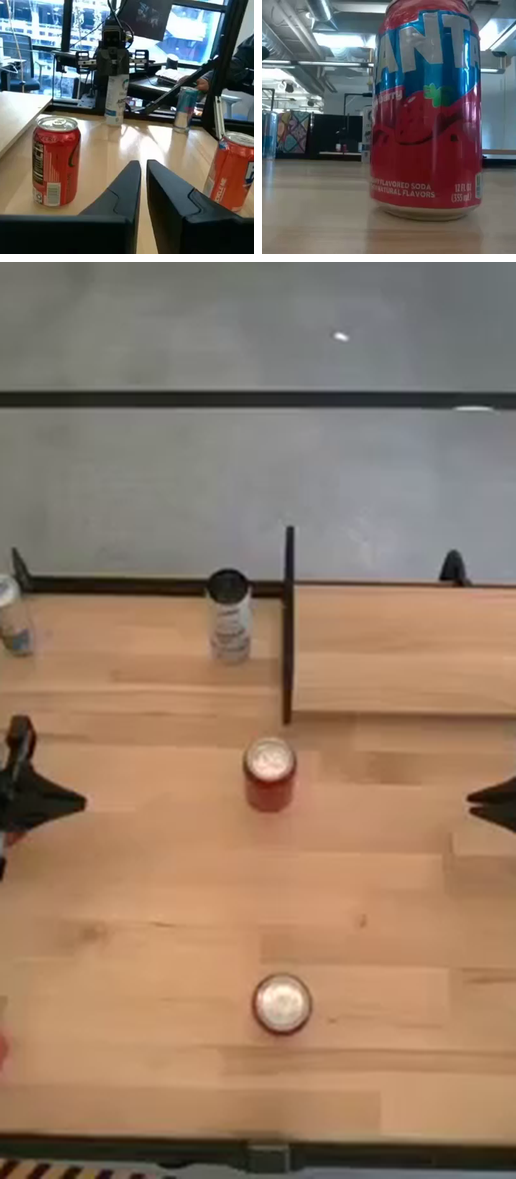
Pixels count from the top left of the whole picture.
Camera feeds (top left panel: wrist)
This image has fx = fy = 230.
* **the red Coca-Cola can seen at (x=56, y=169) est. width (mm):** 62
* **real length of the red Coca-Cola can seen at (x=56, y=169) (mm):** 129
